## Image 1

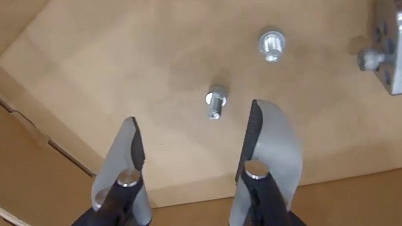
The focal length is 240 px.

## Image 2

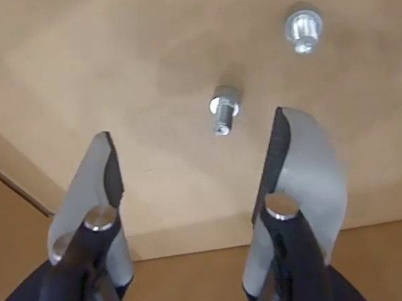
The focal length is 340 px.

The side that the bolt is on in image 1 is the right.
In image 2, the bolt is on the right.
